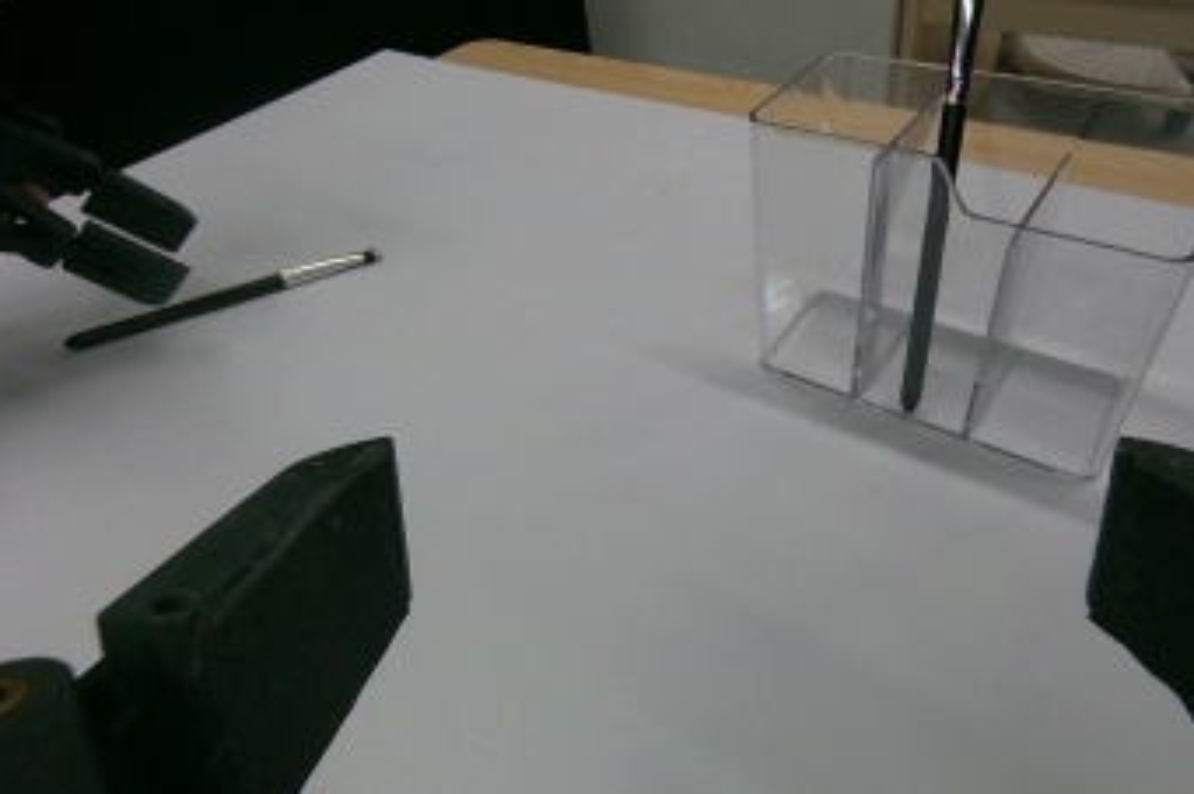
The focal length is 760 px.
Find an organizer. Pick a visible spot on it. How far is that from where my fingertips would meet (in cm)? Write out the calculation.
Where the fingertips would meet: pixel (738, 463), depth ~ 11.2 cm
Organizer: pixel (1041, 201), depth ~ 22.4 cm
Ahead = object depth - fingertip depth = 22.4 - 11.2 = 11.2 cm
Right of the fingertips ~ 9.9 cm
Down from the fingertips ~ -7.1 cm
Total distance = sqrt(ahead**2 + right**2 + down**2) = sqrt(11.2**2 + 9.9**2 + (-7.1)**2) = 16.5 cm
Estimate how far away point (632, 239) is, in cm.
38.0
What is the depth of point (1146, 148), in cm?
22.6
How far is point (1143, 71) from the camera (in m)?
1.58
